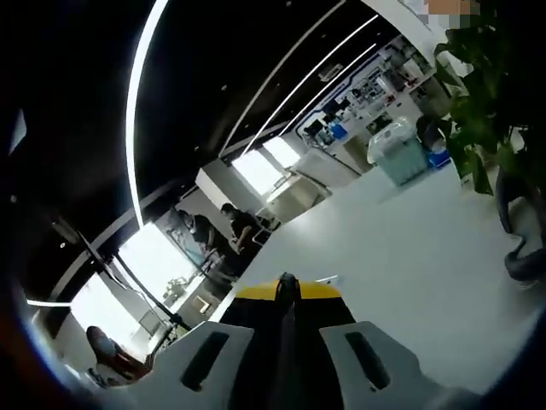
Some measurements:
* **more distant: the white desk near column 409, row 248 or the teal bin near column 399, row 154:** the teal bin
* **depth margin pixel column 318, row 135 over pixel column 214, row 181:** 1.0 m
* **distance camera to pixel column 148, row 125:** 2.0 m
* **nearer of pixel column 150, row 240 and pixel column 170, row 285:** pixel column 170, row 285
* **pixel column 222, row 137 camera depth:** 4.1 m
